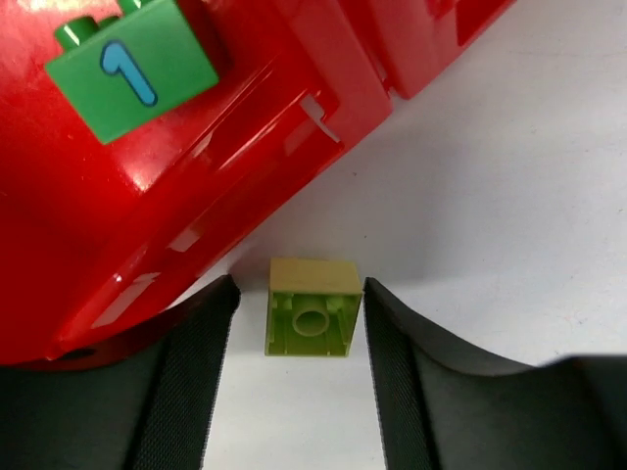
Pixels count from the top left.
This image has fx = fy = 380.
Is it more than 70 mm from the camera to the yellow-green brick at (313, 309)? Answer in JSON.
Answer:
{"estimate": true}
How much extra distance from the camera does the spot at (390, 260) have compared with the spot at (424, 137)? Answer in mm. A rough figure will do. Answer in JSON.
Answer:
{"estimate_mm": 24}
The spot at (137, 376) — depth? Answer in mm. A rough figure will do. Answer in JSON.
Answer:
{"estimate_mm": 72}
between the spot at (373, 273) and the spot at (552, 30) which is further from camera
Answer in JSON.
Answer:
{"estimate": "spot at (373, 273)"}
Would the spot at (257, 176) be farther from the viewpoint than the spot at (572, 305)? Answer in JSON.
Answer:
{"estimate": false}
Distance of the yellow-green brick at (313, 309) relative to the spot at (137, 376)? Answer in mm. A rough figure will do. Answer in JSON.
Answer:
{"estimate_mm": 67}
